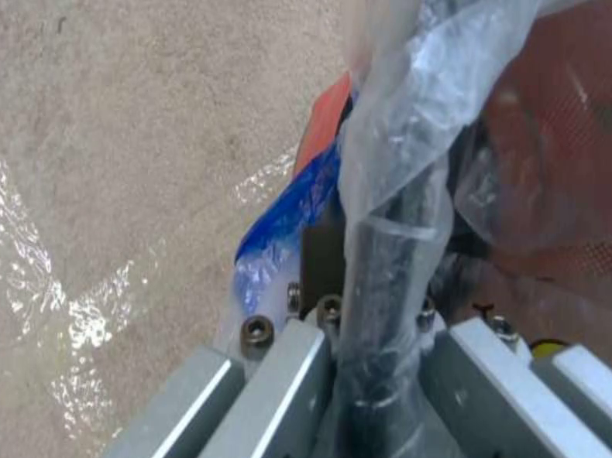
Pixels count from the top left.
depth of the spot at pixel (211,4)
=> Close to 412 mm.
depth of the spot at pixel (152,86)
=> Close to 394 mm.
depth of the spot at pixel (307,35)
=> Close to 439 mm.
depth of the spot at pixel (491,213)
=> Close to 202 mm.
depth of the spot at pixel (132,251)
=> Close to 382 mm.
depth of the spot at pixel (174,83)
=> Close to 399 mm.
